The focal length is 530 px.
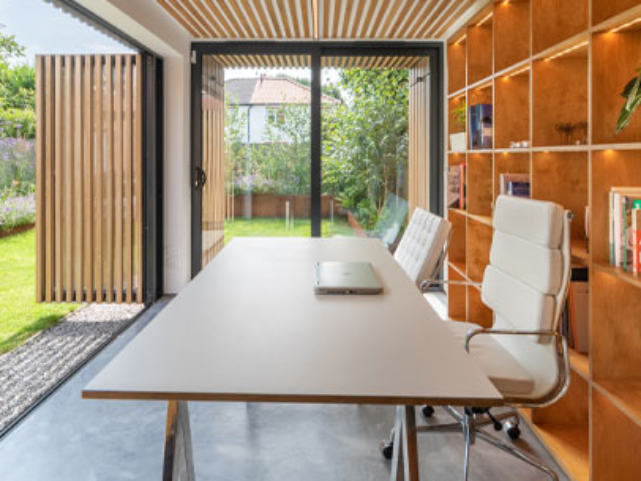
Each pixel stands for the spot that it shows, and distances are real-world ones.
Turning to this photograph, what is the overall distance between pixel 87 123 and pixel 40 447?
297 centimetres

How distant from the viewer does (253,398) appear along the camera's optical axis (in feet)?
3.98

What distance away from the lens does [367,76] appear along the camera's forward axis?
5731 mm

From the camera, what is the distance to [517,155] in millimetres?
3692

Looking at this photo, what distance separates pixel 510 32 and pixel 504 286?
1.97 meters

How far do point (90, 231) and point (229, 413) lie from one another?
100 inches

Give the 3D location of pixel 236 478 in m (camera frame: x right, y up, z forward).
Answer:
(-0.38, -1.07, 2.40)

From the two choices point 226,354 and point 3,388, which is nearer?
point 226,354

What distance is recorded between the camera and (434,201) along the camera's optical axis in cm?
578

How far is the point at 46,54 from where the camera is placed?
173 inches

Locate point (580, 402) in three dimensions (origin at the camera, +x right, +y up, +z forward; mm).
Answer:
(1358, -852, 2916)

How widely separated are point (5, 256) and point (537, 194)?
136 inches

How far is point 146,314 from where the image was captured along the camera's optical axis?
4843mm

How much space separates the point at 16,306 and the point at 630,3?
14.5 feet

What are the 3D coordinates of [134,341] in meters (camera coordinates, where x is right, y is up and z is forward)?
(-0.55, -0.30, 1.54)

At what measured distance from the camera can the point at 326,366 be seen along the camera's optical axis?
1379mm

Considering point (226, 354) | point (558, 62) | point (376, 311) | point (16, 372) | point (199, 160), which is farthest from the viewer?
point (199, 160)

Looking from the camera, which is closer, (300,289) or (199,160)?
(300,289)

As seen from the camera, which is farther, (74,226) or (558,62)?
(74,226)

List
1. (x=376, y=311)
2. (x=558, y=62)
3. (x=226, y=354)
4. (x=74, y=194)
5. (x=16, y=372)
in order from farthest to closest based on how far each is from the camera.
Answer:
1. (x=74, y=194)
2. (x=16, y=372)
3. (x=558, y=62)
4. (x=376, y=311)
5. (x=226, y=354)

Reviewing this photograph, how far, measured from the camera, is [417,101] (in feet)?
18.8

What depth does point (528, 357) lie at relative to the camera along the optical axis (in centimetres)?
240

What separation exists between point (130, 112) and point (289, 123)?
1.70m
